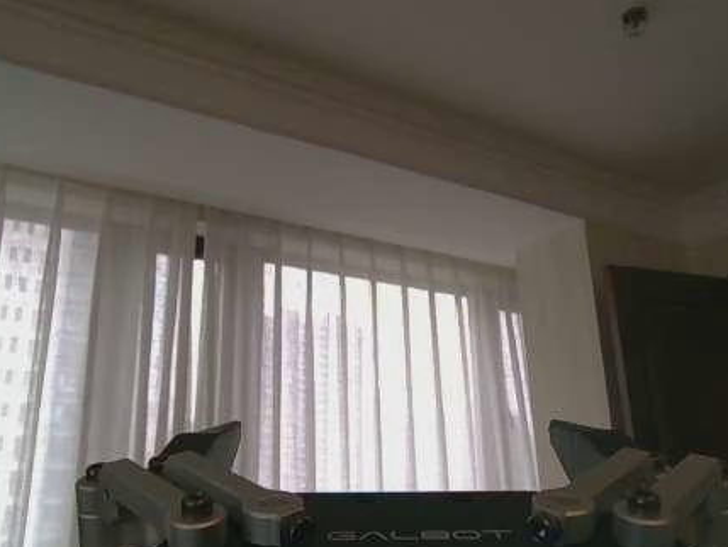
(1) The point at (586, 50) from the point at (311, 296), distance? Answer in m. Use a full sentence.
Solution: A straight line from the point at (586, 50) to the point at (311, 296) would be 1.55 m long.
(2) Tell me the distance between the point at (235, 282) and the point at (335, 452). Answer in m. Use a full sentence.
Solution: A straight line from the point at (235, 282) to the point at (335, 452) would be 0.84 m long.
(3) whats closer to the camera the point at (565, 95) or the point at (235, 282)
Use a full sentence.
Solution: Of the point at (565, 95) and the point at (235, 282), the lower depth value goes to the point at (565, 95).
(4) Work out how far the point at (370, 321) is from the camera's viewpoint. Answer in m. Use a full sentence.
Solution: The point at (370, 321) has a depth from the camera of 3.15 m.
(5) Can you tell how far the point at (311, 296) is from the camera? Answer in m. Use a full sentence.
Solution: From the viewpoint of this photo, the point at (311, 296) is 3.03 m away.
